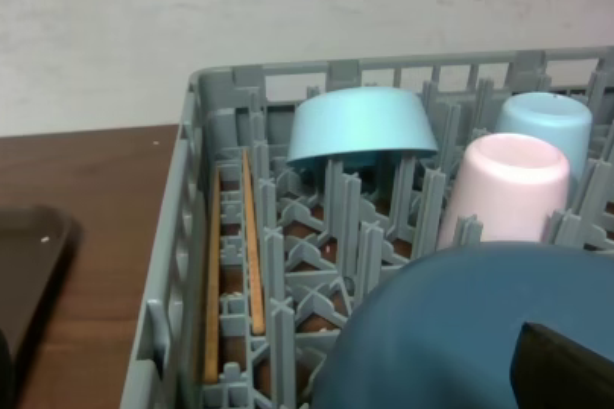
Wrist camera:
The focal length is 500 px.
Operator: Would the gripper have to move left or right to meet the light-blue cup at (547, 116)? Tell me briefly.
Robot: The light-blue cup at (547, 116) lies to the gripper's right.
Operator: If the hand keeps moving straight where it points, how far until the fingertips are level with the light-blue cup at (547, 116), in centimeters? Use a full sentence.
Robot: The fingertips would come level with the light-blue cup at (547, 116) after a forward move of 24.8 cm.
